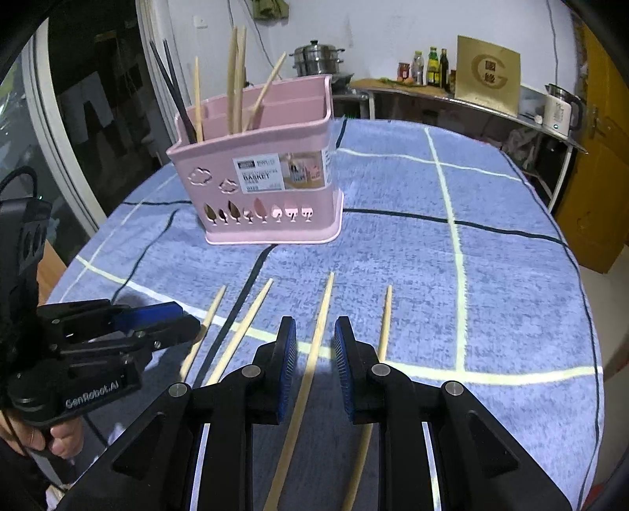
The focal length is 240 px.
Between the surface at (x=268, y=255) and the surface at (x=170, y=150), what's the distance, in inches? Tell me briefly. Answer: The surface at (x=170, y=150) lies at a distance from the surface at (x=268, y=255) of about 5.5 in.
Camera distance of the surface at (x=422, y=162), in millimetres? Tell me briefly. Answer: Along the camera's viewing axis, the surface at (x=422, y=162) is 310 mm out.
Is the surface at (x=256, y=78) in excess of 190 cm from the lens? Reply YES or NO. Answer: NO.
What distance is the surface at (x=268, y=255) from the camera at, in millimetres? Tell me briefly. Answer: The depth of the surface at (x=268, y=255) is 216 mm.
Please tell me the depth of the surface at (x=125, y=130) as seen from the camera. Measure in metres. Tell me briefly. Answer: The surface at (x=125, y=130) appears at a camera distance of 2.131 m.
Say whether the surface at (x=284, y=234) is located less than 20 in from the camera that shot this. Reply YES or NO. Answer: YES.
